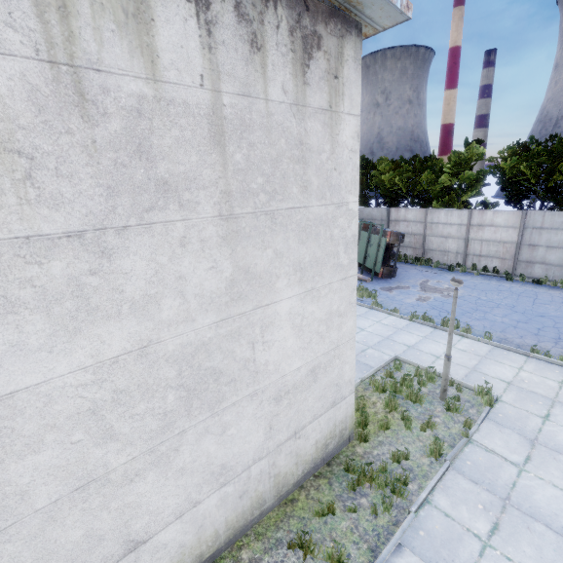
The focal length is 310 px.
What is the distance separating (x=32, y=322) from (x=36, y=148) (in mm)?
1526

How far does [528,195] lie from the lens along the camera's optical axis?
20230 millimetres

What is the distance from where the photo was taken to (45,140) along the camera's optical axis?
8.91 ft

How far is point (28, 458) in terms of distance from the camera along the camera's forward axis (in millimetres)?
3095

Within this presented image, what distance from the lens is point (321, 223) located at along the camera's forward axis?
16.7 ft

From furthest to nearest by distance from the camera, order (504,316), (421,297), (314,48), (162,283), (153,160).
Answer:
(421,297) > (504,316) > (314,48) > (162,283) > (153,160)

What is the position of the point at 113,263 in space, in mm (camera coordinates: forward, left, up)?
(3235, 1708, 185)

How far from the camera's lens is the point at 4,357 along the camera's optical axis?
2.83 m

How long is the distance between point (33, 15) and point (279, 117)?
253cm

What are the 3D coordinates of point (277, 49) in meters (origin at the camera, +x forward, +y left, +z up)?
(3.95, 0.05, 2.94)

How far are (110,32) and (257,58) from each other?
164 cm

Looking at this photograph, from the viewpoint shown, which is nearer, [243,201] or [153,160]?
[153,160]

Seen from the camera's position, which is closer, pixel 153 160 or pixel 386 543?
pixel 153 160

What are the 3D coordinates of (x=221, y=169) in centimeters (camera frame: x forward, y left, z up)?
(378, 71, 135)

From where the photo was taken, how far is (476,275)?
60.0ft

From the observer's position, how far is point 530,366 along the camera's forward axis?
30.7ft

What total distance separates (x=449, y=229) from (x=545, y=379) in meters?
13.4

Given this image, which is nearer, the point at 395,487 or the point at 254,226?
the point at 254,226

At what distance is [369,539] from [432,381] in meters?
4.93

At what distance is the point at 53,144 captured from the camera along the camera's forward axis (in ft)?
9.03

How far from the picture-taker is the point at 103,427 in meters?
3.49

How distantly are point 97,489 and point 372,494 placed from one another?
473 cm

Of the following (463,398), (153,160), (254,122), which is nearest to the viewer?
(153,160)
